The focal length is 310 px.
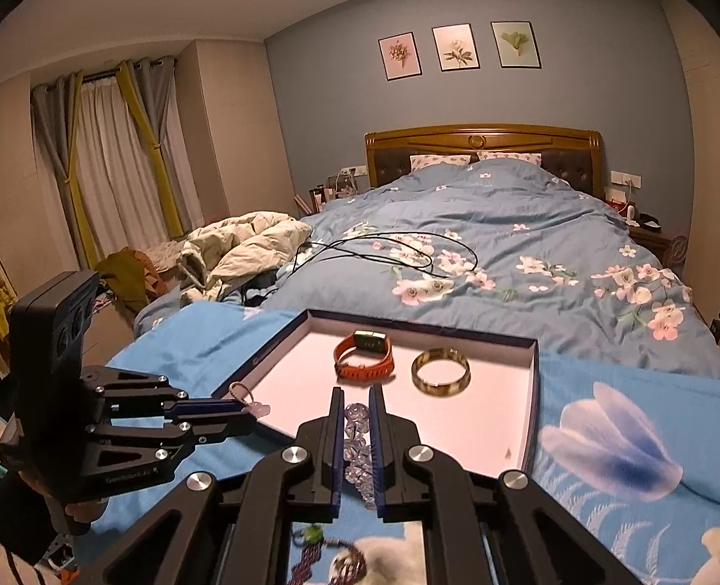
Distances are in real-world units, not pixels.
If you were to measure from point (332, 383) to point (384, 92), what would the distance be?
8.255 ft

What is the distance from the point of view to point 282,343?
384 mm

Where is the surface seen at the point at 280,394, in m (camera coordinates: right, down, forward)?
(-0.088, 0.112, 0.321)

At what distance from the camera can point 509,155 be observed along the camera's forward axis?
1.750 metres

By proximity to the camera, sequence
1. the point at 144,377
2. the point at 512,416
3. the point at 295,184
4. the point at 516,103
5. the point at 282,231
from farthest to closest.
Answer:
the point at 295,184 > the point at 516,103 > the point at 282,231 > the point at 512,416 > the point at 144,377

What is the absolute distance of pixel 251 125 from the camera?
2460 mm

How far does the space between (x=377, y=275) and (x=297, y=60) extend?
2.805 m

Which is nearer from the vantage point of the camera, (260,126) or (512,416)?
(512,416)

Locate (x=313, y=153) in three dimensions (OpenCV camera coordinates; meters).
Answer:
(-0.443, -1.354, 2.751)

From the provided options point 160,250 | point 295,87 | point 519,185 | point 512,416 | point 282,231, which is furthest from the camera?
point 295,87

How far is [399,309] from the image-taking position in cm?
59.7

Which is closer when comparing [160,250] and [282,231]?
[282,231]

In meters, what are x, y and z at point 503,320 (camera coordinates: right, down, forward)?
(0.260, 0.047, 0.514)

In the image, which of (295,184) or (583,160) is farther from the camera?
(295,184)

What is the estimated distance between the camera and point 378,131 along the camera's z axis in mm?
2334

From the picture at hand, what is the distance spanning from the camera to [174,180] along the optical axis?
227.5cm

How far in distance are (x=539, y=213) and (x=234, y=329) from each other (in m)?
1.170

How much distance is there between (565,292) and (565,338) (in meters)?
0.213

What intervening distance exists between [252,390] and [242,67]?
3097 millimetres

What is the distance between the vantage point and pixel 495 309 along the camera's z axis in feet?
1.880

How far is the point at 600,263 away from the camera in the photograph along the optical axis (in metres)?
0.687

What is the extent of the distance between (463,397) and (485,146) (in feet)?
6.974

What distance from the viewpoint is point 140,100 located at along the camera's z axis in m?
1.745
